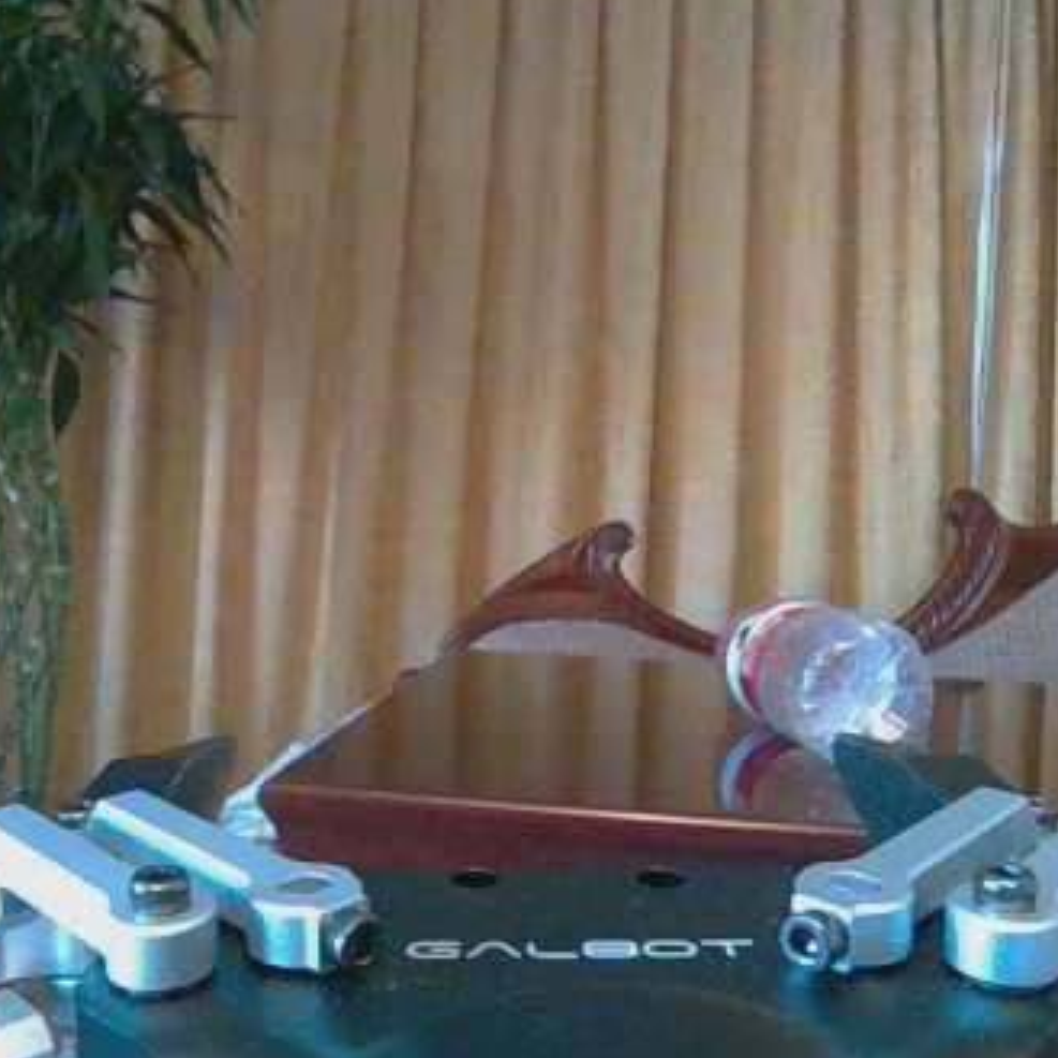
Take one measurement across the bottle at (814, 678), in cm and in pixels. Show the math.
True size ≈ 9.3 cm
Opposite edges: (728, 678), (930, 678)
Size in the image = 930 - 728 = 202 px
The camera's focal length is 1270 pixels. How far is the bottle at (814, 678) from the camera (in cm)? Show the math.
Distance = focal length × true size / size in the image = 1270 × 9.3 / 202 = 58.5 cm
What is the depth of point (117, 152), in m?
2.011
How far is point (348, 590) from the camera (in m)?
2.615
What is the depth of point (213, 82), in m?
2.666
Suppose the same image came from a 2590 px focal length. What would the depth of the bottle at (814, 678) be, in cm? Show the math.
Distance = focal length × true size / size in the image = 2590 × 9.3 / 202 = 119.2 cm
